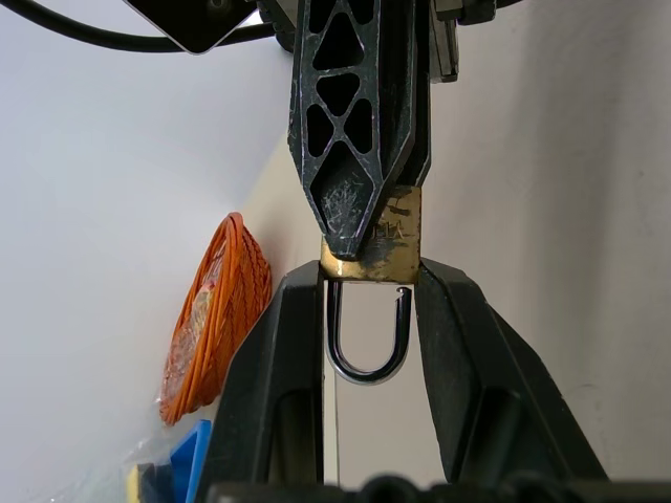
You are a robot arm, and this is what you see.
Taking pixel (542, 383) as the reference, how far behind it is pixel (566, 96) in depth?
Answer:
13.4 cm.
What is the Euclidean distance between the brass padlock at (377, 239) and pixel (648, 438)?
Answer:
11.5 cm.
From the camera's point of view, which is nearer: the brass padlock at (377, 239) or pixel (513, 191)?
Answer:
The brass padlock at (377, 239).
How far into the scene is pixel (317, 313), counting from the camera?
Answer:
7.2 cm.
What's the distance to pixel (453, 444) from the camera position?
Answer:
6.9 cm.
